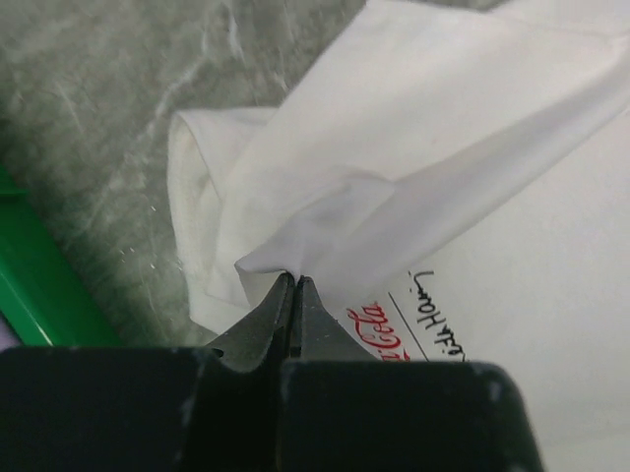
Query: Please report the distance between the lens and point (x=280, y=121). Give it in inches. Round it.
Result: Approximately 8 in.
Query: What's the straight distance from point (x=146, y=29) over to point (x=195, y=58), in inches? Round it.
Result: Approximately 1 in.
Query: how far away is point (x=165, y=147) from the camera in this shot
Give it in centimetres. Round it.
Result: Approximately 21 cm.
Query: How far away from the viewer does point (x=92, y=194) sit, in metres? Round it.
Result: Approximately 0.21 m.
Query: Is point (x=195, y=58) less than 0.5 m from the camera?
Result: Yes.
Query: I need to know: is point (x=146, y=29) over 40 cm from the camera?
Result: No.
